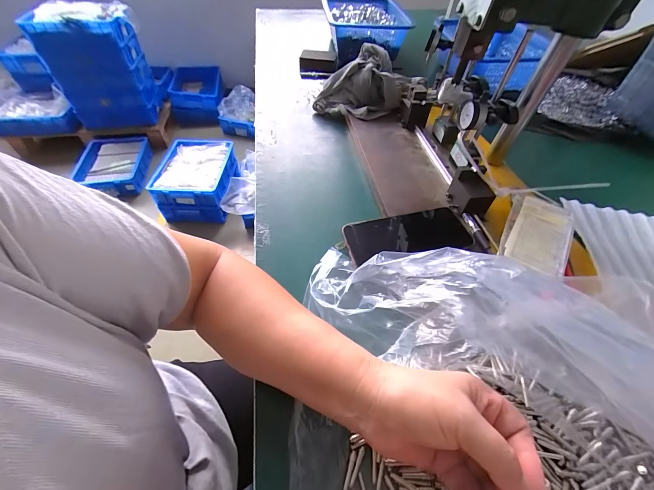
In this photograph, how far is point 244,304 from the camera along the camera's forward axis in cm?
26.5

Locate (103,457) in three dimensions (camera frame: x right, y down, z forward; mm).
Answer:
(-130, 123, 168)

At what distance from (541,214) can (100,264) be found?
0.48m

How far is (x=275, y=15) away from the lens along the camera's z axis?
1.23 meters

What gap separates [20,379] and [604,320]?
451 millimetres

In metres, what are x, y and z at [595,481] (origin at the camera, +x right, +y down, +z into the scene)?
(0.222, 0.196, 0.240)

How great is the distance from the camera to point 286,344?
24.3 centimetres

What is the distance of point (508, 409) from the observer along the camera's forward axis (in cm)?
20.9

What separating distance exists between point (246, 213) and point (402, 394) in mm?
1246

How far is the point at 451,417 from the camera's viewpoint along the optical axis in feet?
0.61

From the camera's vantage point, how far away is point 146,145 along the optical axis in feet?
6.10

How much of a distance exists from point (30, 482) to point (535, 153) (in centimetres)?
83.7

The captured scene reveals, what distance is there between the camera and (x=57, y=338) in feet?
0.56

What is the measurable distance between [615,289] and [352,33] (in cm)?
78.7

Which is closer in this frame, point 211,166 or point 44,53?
point 211,166

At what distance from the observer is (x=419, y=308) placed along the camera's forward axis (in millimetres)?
313

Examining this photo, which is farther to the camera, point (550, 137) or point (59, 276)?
point (550, 137)

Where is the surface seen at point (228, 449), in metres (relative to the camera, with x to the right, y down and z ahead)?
(-0.134, 0.278, 0.395)

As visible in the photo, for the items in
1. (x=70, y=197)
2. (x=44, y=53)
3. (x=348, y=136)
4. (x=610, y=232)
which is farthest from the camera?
(x=44, y=53)

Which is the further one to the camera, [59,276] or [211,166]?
[211,166]

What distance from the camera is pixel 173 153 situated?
152.5 cm

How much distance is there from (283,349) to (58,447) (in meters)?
0.14

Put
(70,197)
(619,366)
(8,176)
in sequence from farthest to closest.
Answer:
(619,366) → (70,197) → (8,176)
